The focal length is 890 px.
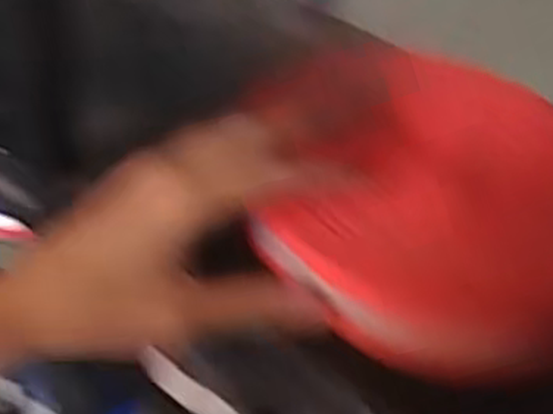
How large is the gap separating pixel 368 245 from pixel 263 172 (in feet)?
0.173

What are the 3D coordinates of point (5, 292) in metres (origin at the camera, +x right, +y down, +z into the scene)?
(-0.103, 0.033, 0.338)

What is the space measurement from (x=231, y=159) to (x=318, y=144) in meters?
0.041

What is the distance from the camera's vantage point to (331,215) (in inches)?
14.60

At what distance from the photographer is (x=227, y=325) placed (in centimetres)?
36.5

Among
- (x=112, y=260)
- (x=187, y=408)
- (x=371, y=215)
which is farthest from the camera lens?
(x=187, y=408)

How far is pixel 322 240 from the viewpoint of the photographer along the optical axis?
0.366 meters

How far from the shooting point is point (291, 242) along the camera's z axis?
1.190 ft

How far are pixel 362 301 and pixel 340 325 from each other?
14 millimetres

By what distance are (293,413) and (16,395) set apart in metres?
0.227

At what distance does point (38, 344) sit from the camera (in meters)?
0.356

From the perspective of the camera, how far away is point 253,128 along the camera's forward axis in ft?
1.243

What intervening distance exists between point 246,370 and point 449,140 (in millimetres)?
182

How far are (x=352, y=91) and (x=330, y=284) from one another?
0.110 meters

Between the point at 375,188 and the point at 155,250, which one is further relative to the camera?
the point at 375,188

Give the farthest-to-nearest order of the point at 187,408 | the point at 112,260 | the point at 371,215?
1. the point at 187,408
2. the point at 371,215
3. the point at 112,260

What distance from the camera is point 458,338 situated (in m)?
0.358

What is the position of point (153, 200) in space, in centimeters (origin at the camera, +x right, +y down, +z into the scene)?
(-4.8, -0.3, 35.0)

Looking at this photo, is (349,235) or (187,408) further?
(187,408)

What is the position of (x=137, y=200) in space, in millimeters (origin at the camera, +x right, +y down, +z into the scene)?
(-55, -3, 349)

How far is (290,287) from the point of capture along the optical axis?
1.181 ft

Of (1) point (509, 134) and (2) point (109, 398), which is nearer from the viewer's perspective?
(1) point (509, 134)

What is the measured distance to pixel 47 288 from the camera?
0.338 m
